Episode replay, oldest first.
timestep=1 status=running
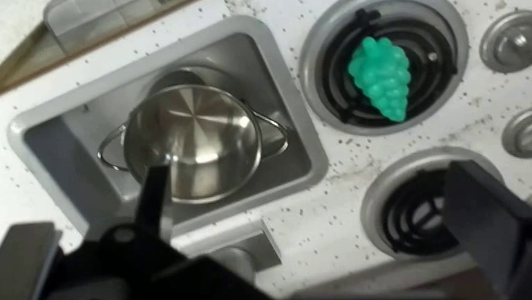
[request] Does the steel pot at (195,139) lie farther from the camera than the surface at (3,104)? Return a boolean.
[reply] True
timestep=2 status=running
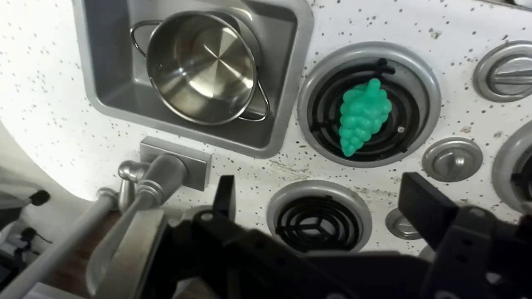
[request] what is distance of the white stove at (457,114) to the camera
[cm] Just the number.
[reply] 29.3
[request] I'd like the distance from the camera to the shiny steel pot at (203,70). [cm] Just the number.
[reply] 38.0
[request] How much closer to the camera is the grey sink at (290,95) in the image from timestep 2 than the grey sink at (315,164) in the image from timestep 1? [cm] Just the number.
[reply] 15.5
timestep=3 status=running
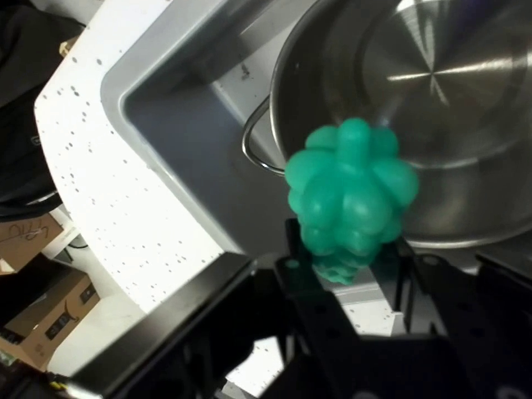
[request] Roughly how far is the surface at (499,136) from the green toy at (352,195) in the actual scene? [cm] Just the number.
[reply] 10.0
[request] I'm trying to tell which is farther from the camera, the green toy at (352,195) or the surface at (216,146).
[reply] surface at (216,146)
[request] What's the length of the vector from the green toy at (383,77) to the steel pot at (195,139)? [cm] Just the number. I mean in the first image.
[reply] 20.6
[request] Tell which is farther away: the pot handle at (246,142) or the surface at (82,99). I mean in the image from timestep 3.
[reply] pot handle at (246,142)
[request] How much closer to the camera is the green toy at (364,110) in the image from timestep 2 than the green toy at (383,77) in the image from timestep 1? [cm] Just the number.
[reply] 11.8
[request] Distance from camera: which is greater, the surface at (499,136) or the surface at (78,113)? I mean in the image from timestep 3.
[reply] surface at (78,113)
